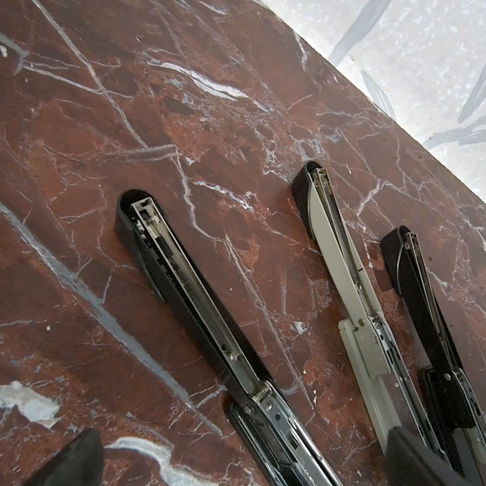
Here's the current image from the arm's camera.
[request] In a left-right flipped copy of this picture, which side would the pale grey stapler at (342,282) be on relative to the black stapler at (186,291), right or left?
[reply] left
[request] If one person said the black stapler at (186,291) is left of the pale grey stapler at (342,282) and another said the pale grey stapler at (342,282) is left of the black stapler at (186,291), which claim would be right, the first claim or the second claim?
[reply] the first claim
